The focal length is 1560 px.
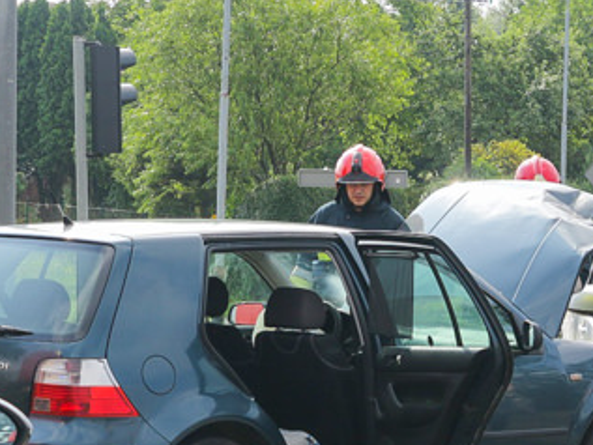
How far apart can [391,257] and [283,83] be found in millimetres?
37961

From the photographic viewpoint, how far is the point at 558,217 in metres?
10.8

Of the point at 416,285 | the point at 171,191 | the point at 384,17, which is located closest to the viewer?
the point at 416,285

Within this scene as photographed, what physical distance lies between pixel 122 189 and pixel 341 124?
20824 millimetres

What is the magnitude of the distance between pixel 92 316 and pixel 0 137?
21.1ft

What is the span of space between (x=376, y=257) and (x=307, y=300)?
57cm

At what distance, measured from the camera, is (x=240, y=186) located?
152 feet

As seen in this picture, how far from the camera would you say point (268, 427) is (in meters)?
6.77

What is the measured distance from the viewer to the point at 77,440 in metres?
6.30

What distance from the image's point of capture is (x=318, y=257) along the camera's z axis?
744 centimetres

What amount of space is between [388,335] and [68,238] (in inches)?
60.7

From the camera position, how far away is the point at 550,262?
10.3m

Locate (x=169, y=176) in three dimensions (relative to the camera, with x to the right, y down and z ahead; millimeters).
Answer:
(-4613, -1659, 57958)

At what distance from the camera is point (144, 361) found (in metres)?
6.51

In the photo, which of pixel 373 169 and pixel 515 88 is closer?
pixel 373 169

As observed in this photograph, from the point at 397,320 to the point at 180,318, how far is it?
5.52 feet

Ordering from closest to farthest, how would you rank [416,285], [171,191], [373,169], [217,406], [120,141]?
[217,406], [416,285], [373,169], [120,141], [171,191]

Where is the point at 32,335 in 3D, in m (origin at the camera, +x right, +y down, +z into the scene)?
(-1.07, 0.47, 6.51)

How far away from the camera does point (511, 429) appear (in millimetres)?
7500

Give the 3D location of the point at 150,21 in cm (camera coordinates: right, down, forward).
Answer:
(-429, -595, 4731)

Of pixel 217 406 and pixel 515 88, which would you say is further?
pixel 515 88

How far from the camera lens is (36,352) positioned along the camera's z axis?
21.1 ft
